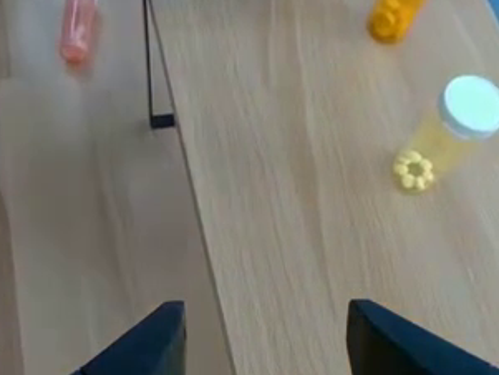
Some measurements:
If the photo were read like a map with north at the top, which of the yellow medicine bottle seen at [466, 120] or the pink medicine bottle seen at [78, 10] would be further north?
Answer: the pink medicine bottle
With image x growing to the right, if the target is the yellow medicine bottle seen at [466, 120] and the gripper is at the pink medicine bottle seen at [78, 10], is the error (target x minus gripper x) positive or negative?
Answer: positive
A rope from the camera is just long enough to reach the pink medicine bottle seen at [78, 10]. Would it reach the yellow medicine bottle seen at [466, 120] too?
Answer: yes
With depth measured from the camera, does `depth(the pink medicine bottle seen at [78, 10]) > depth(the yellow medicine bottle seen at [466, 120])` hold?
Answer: yes
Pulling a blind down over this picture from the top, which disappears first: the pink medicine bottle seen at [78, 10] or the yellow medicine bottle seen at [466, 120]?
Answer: the pink medicine bottle
